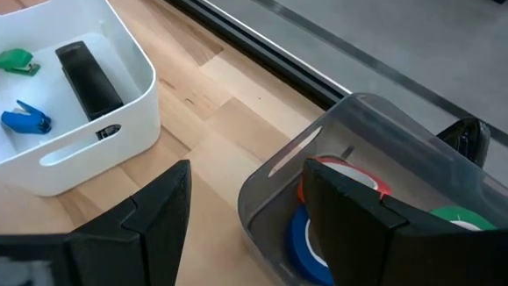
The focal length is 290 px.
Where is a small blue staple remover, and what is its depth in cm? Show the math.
Location: (27, 122)
Edge pixels: (9, 111), (47, 132)
Size in the image = sqrt((47 - 9)**2 + (132 - 111)**2) = 43 px
True size ~ 3.8 cm
Depth = focal length * true size / size in the image = 290 * 3.8 / 43 = 25.6 cm
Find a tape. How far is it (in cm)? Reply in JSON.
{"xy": [304, 250], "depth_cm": 20.2}
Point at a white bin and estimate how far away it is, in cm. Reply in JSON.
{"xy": [39, 161], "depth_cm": 18.8}
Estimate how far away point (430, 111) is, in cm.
139.2
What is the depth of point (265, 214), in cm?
23.7
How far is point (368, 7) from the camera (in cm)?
180.3
